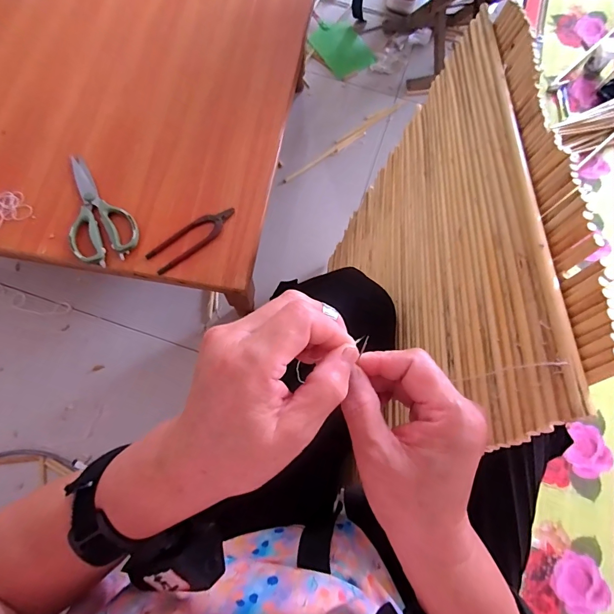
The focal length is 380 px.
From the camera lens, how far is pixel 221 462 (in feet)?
0.608

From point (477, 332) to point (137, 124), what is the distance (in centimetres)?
67.0

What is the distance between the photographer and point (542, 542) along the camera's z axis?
2.247 feet

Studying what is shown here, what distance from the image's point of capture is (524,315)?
10.01 inches

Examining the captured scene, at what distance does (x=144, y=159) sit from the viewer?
2.162ft

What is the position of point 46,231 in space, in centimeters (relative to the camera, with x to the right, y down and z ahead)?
(-41.7, -12.2, 60.9)

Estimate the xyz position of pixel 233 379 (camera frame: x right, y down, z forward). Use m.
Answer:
(-0.033, 0.032, 0.170)

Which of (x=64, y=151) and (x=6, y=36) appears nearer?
(x=64, y=151)

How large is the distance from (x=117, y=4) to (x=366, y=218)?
67.7 cm

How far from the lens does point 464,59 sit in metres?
0.438

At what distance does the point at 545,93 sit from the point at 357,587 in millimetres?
1186

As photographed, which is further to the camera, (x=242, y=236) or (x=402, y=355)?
(x=242, y=236)

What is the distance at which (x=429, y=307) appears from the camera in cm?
37.6

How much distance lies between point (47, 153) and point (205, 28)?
389 mm

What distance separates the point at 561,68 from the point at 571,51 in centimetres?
6.7

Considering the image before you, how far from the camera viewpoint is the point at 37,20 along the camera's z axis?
76.4 cm

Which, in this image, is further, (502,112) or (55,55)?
(55,55)

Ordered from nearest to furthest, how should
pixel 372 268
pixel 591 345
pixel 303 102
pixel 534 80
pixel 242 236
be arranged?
pixel 591 345 → pixel 534 80 → pixel 372 268 → pixel 242 236 → pixel 303 102

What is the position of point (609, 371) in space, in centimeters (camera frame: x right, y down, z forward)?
(15.9, 3.4, 20.0)

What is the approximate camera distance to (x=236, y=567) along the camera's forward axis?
1.021 feet

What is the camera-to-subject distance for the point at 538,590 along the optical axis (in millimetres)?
663

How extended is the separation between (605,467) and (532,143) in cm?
71.8

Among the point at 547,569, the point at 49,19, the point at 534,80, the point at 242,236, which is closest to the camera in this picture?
the point at 534,80
